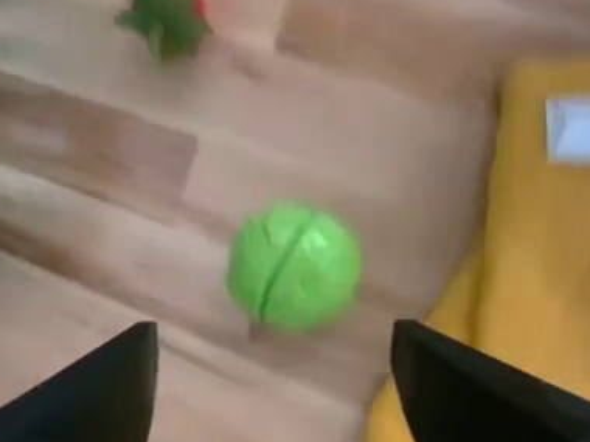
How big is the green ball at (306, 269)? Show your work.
Actual size: about 4.9 cm
Edges: (232, 251), (357, 282)
Size in pixels = sqrt((357 - 232)^2 + (282 - 251)^2) = 129 px
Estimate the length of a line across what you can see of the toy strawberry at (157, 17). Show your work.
Actual size: about 3.5 cm
Edges: (118, 17), (205, 17)
Size in pixels = 205 - 118 = 87 px
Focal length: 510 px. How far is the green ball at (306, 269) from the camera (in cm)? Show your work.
Distance = focal length * actual size / size in pixels = 510 * 4.9 / 129 = 19.4 cm
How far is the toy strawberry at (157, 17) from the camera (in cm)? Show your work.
Distance = focal length * actual size / size in pixels = 510 * 3.5 / 87 = 20.5 cm
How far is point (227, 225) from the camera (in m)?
0.229
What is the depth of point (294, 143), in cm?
21.8
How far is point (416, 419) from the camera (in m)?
0.093
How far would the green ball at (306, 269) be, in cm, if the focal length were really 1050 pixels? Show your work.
Distance = focal length * actual size / size in pixels = 1050 * 4.9 / 129 = 39.9 cm
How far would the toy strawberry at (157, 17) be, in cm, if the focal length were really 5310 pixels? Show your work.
Distance = focal length * actual size / size in pixels = 5310 * 3.5 / 87 = 213.6 cm
